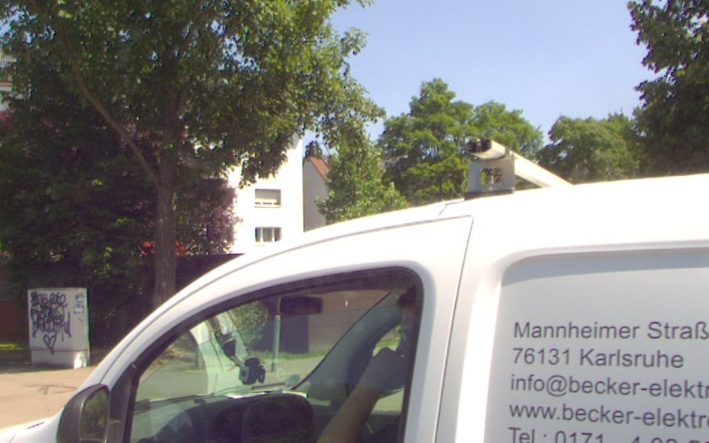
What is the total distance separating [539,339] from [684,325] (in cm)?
27

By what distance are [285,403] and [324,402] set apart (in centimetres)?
18

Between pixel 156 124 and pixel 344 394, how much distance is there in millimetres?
13272

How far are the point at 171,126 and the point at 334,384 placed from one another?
13061mm

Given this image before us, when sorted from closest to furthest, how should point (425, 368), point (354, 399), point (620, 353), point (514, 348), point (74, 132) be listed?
1. point (620, 353)
2. point (514, 348)
3. point (425, 368)
4. point (354, 399)
5. point (74, 132)

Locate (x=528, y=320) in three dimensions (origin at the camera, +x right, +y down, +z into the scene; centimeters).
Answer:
(36, 20, 171)

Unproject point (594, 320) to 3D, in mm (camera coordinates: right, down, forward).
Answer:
(477, 194, 1660)

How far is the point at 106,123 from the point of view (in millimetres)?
16338

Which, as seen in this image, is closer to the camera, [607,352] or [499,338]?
[607,352]

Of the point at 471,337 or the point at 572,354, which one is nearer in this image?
the point at 572,354

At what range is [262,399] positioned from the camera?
3.43 metres

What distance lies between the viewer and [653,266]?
171 cm

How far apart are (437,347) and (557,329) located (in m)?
0.26

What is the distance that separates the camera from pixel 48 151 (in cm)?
1542

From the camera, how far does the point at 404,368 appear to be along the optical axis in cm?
208

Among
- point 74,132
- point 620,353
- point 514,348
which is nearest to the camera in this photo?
point 620,353

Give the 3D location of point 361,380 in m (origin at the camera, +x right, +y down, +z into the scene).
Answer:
(0.03, 0.70, 3.64)

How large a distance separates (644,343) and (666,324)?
0.06 metres

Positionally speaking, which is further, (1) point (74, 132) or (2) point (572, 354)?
(1) point (74, 132)

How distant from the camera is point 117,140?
1676 cm

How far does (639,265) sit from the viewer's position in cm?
171

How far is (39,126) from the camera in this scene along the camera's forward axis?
16793 mm

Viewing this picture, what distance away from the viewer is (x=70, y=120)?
1695cm
